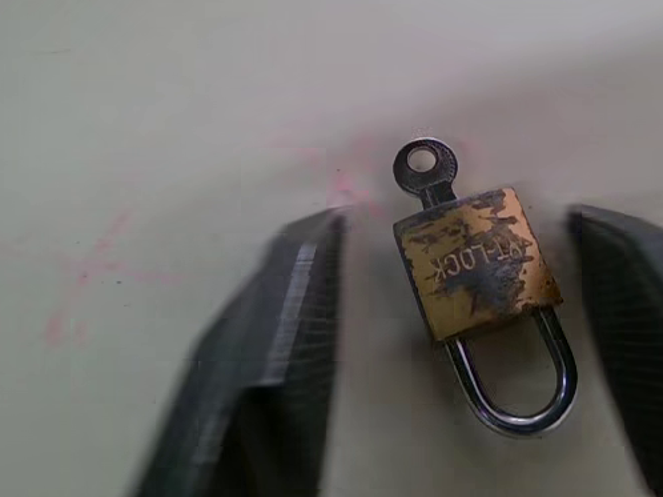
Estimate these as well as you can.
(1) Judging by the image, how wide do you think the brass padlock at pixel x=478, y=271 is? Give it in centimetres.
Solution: 2 cm
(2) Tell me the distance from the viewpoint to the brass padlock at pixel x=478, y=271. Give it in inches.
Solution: 4 in
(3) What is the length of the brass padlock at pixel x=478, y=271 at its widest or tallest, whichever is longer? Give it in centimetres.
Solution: 6 cm
